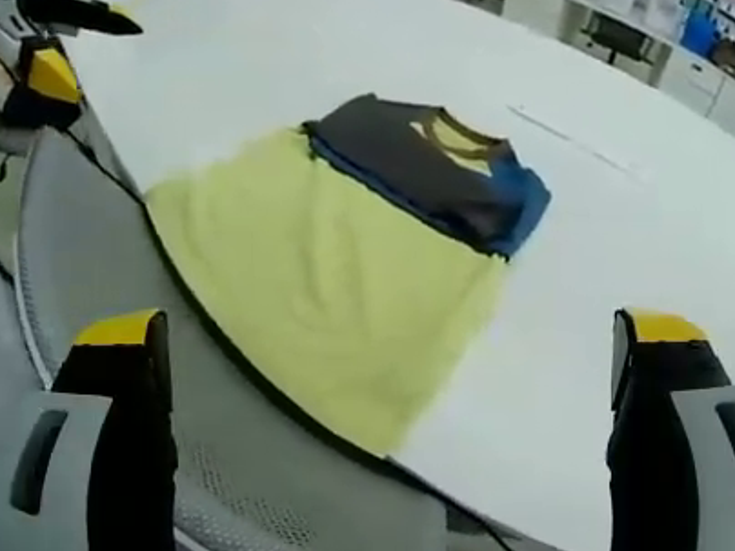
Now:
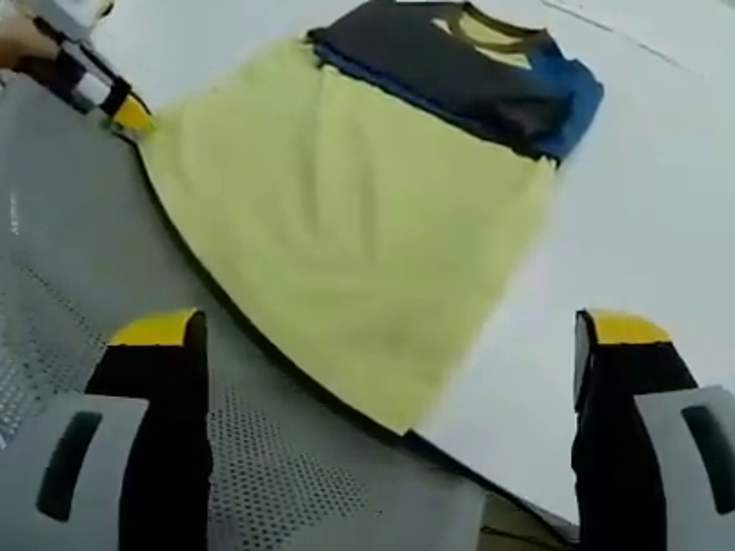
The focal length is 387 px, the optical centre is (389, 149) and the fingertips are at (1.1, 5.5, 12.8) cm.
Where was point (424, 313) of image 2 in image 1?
[399, 370]
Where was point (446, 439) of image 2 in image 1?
[415, 462]
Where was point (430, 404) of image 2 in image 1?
[401, 434]
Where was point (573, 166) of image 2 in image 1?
[521, 263]
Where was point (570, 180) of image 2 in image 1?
[517, 275]
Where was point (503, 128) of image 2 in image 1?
[465, 229]
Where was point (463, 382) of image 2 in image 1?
[429, 420]
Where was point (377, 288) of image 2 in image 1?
[362, 349]
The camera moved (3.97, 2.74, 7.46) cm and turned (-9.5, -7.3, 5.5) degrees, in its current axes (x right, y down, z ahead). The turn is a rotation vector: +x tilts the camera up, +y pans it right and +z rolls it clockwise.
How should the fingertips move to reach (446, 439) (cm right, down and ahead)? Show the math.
In image 1: (415, 462)
Lens distortion: too large to triangulate
Depth by eye ≈ 17.4 cm
Right of the camera ≈ 3.3 cm
Down from the camera ≈ 16.7 cm
From the fingertips = (right, down, depth) − fingertips = (3.3, 16.7, 17.4) − (1.1, 5.5, 12.8) = (2.2, 11.2, 4.6) cm
Between the fingers? no
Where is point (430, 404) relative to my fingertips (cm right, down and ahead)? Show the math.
In image 1: (401, 434)
Lens distortion: too large to triangulate
Depth by eye ≈ 18.9 cm
Right of the camera ≈ 2.4 cm
Down from the camera ≈ 14.9 cm
From the fingertips = (right, down, depth) − fingertips = (2.4, 14.9, 18.9) − (1.1, 5.5, 12.8) = (1.3, 9.4, 6.1) cm
Between the fingers? no
